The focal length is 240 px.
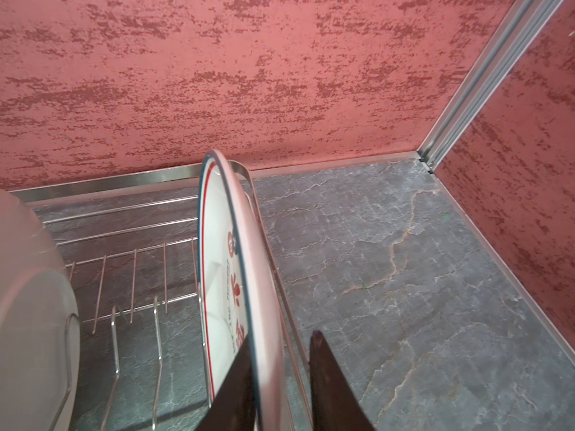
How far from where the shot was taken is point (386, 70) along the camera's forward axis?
1.076 ft

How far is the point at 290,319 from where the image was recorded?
265 mm

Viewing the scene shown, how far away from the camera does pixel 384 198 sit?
1.243 ft

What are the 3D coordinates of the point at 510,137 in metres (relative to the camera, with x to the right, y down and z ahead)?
(0.328, -0.108, 0.365)

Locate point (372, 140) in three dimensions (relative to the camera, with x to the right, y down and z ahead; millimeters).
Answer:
(149, -126, 432)

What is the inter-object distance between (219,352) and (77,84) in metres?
0.281

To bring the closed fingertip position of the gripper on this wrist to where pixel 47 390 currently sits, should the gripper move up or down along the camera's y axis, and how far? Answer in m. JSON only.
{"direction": "down", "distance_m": 0.047}

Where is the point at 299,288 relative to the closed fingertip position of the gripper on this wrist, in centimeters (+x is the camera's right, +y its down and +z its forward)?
(1.7, 3.2, 19.1)

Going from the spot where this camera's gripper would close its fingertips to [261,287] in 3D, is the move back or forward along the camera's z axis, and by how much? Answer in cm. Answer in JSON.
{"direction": "back", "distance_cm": 2.5}

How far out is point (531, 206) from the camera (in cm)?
35.5

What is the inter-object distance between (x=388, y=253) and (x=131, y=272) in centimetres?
31.6

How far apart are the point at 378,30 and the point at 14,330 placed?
1.270 feet

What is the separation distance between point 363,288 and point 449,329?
0.100m

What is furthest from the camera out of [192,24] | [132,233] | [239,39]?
[132,233]

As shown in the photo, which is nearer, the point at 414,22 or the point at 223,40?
the point at 223,40

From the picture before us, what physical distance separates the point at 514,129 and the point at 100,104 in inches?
21.44

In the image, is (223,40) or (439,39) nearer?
(223,40)

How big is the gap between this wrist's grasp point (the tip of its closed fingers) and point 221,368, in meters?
0.100

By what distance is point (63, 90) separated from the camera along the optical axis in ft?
0.779

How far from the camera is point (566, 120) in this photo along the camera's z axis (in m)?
0.306

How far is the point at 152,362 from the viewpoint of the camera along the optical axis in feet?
0.757

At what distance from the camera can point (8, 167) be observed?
0.937 feet

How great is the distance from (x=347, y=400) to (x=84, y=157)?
38.6cm

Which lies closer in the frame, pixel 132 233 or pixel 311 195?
pixel 132 233

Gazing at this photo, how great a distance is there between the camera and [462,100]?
0.394 metres

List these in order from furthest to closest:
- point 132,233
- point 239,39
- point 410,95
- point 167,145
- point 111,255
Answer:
1. point 410,95
2. point 167,145
3. point 132,233
4. point 111,255
5. point 239,39

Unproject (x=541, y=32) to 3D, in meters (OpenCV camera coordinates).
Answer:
(0.322, -0.218, 0.313)
